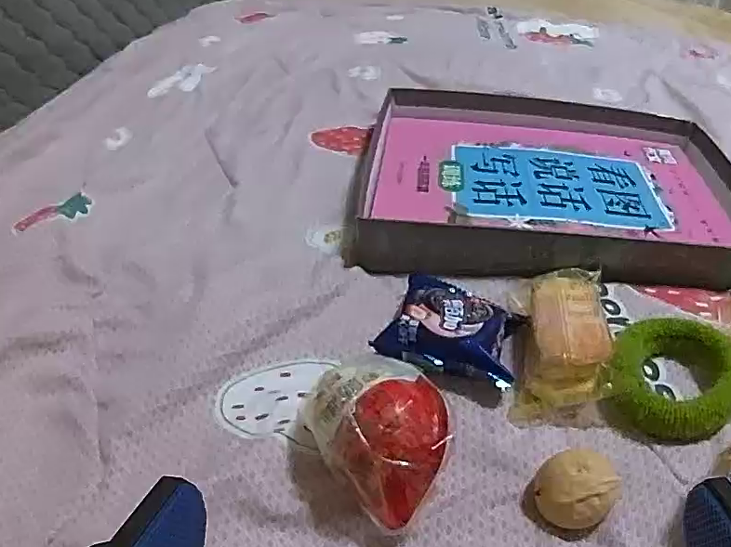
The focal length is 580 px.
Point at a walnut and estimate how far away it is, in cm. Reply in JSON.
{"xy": [576, 488], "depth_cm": 21.2}
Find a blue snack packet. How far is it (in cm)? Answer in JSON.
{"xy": [447, 329], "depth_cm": 27.5}
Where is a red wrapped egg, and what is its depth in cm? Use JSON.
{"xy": [385, 447], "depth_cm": 19.8}
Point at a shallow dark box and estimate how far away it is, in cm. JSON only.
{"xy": [556, 256], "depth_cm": 35.2}
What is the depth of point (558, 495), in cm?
21.4
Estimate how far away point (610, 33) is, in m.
0.844
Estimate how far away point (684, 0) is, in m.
2.341
